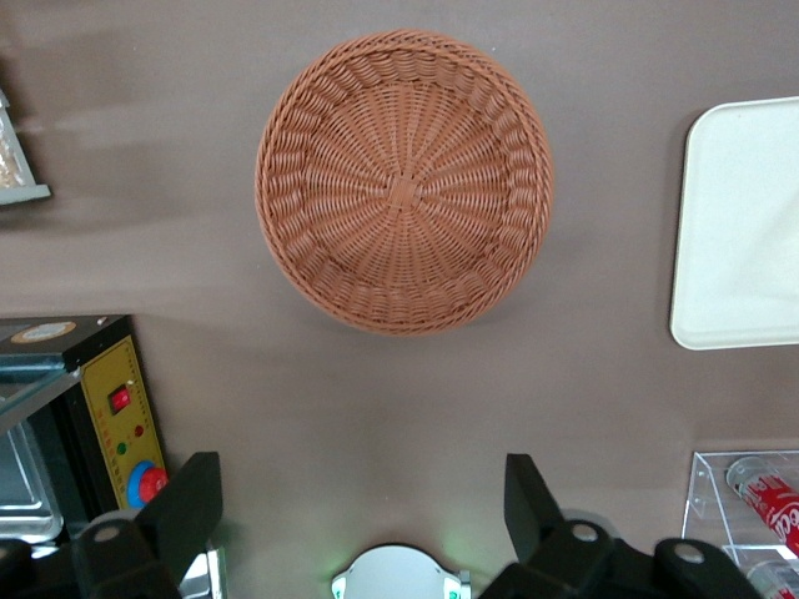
What's the round reddish-brown wicker basket's width? I need it in mm.
~290 millimetres
What is the distance between the camera and the round reddish-brown wicker basket? I need it in mm.
~511 millimetres
